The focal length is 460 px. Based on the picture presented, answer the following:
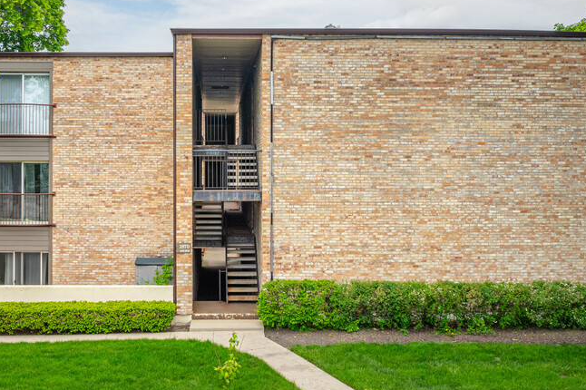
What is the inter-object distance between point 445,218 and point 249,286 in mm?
5724

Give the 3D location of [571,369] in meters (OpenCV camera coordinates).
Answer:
(4.95, 3.14, 9.12)

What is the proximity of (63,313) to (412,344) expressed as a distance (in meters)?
7.83

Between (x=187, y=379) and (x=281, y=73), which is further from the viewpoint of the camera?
(x=281, y=73)

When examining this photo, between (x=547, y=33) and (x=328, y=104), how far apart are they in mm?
5749

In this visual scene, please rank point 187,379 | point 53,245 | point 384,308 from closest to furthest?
point 187,379
point 384,308
point 53,245

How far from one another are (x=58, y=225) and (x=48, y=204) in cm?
73

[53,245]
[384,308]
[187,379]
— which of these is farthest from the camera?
[53,245]

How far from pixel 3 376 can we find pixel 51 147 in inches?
305

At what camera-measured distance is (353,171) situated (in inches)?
478

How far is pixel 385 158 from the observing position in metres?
12.3

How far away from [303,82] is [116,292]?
23.4 feet

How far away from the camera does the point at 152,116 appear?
1357 cm

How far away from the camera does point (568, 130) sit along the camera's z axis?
42.1 feet

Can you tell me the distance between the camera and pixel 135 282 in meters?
13.4

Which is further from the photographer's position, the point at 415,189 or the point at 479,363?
the point at 415,189

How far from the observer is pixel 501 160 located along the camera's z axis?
12.7 metres

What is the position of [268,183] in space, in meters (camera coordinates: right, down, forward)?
(-0.66, -0.30, 11.81)

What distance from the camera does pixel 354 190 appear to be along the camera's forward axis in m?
12.1

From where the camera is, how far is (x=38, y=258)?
44.4 ft

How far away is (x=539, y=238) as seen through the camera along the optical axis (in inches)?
502

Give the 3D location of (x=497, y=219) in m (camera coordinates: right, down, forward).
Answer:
(5.18, 0.59, 12.64)
